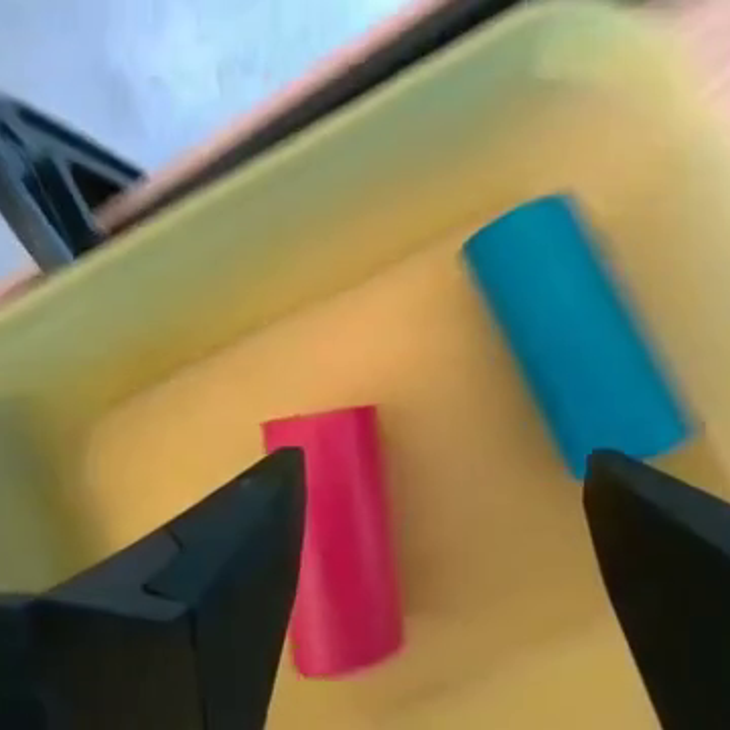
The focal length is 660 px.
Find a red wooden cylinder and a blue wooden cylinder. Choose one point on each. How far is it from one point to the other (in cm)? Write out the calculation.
Red wooden cylinder: pixel (337, 536), depth ~ 15.1 cm
Blue wooden cylinder: pixel (574, 335), depth ~ 14.1 cm
Offset in the image plane ~ 6.9 cm
Depth offset = 15.1 - 14.1 = 1.0 cm
Distance = sqrt(offset in the image plane**2 + depth offset**2) = sqrt(6.9**2 + 1.0**2) = 7.0 cm
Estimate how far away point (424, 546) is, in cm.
17.6
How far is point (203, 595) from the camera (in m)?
0.06
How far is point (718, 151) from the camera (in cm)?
16.5
